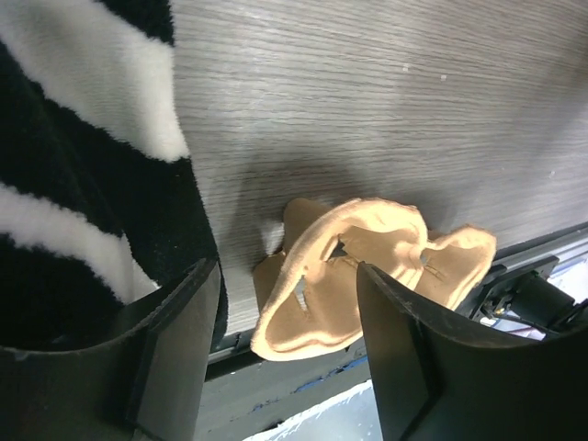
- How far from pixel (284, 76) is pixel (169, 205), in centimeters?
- 7.4 centimeters
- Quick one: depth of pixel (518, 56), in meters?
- 0.237 meters, roughly.
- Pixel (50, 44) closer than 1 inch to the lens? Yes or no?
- No.
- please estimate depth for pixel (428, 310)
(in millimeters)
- Approximately 92 millimeters.
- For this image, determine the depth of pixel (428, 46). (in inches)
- Approximately 7.5 inches.
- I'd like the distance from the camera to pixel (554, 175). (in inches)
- About 15.1 inches from the camera.
